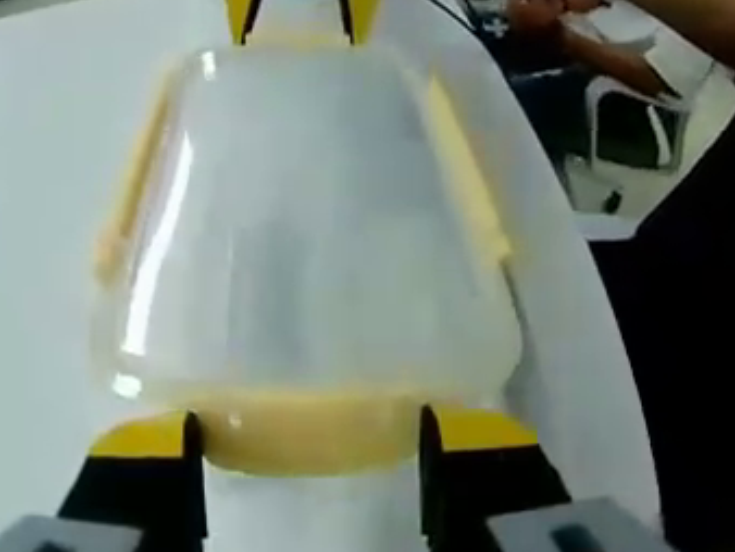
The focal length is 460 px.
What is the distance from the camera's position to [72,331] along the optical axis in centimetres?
26.0

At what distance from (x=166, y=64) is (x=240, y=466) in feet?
1.55

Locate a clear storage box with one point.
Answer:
(305, 233)

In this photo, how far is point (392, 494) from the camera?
0.746ft

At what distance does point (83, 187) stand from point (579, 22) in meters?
1.07

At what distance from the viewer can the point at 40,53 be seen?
463 millimetres

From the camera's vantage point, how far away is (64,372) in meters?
0.24

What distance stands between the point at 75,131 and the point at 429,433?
1.437 feet

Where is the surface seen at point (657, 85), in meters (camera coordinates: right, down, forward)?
(0.601, -0.342, 0.732)

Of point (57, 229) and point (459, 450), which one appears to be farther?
point (57, 229)

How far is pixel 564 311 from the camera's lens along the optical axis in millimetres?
294

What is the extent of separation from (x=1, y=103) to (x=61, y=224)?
0.27 meters

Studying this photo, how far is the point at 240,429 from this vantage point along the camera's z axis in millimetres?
114

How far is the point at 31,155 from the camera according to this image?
0.35 meters

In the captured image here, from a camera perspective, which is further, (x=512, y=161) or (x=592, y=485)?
(x=512, y=161)

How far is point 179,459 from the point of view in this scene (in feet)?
0.29

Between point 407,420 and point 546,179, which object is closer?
point 407,420

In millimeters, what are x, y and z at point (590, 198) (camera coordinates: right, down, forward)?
(757, -228, 1406)
